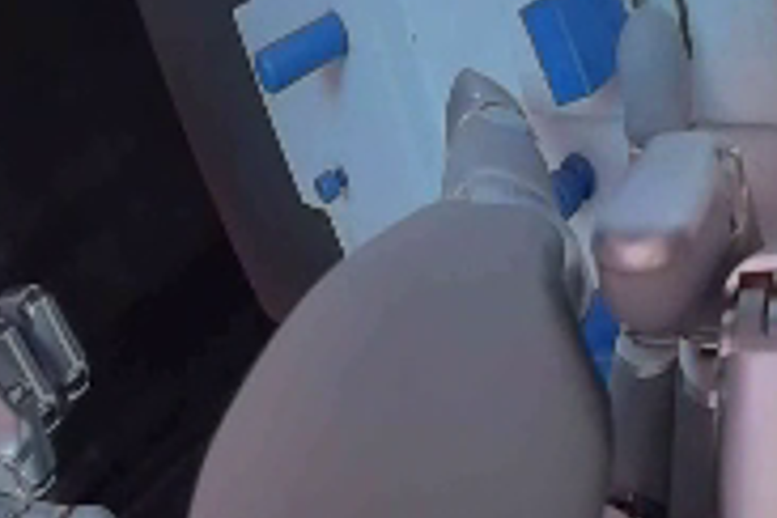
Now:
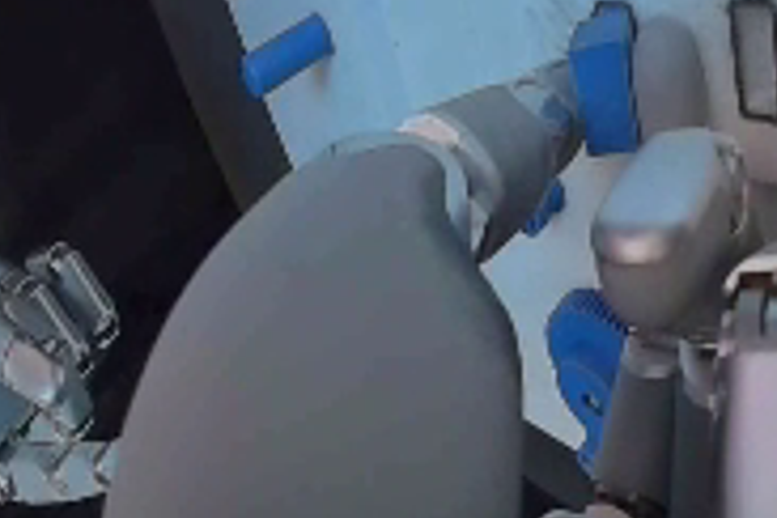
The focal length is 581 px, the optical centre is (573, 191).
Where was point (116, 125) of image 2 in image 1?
[109, 171]
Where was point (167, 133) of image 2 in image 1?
[160, 181]
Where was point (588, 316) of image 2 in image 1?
hidden
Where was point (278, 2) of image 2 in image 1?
[290, 3]
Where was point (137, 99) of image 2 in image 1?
[131, 146]
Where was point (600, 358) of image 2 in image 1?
hidden
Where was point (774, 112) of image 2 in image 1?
out of view
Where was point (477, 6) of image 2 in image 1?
out of view
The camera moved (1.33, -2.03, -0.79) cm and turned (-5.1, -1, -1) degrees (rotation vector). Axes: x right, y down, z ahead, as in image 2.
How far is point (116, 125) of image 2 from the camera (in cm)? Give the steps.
Match in image 1: (109, 171)
Lens distortion: too large to triangulate
Depth by eye ≈ 81.2 cm
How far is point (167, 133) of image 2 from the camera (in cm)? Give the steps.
Match in image 1: (160, 181)
Lens distortion: too large to triangulate
Depth by eye ≈ 87.6 cm
